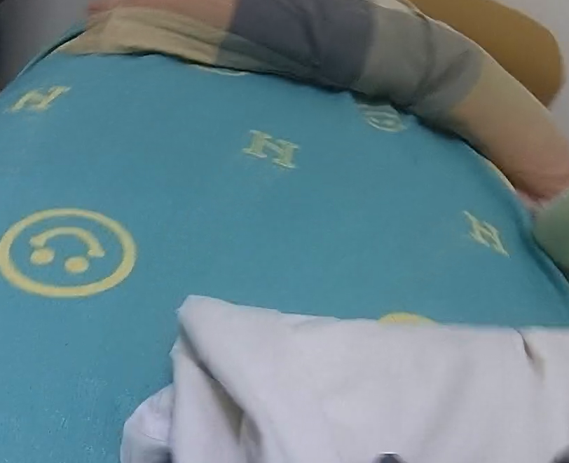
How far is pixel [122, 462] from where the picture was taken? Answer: 16.7 centimetres
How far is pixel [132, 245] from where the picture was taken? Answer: 27.8 centimetres
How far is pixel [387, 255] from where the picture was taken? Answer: 35.4 centimetres
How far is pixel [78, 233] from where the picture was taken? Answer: 27.3 centimetres
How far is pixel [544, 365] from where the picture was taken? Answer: 21.8 centimetres
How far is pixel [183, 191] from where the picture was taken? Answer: 33.6 centimetres
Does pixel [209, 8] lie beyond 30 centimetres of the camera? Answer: yes
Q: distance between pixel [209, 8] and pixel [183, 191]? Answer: 29.4 centimetres
